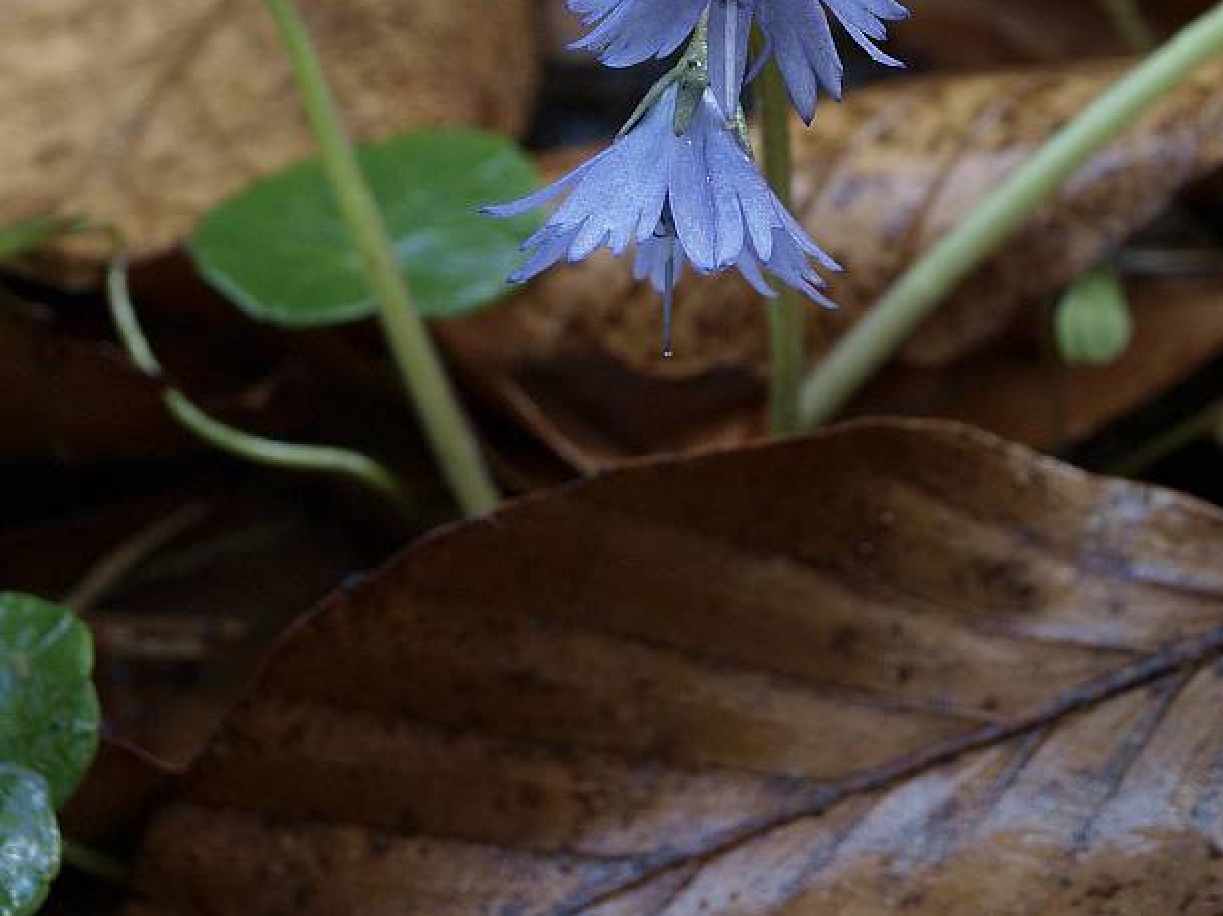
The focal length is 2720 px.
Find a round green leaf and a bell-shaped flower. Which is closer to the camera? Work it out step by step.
Round green leaf: pixel (416, 209), depth ≈ 16.2 cm
Bell-shaped flower: pixel (673, 201), depth ≈ 12.8 cm
Compare the depths: 12.8 < 16.2
Closer: bell-shaped flower
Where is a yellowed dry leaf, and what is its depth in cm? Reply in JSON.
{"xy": [912, 201], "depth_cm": 16.9}
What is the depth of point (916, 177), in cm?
17.0
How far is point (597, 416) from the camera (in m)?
0.169
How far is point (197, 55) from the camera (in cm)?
19.3
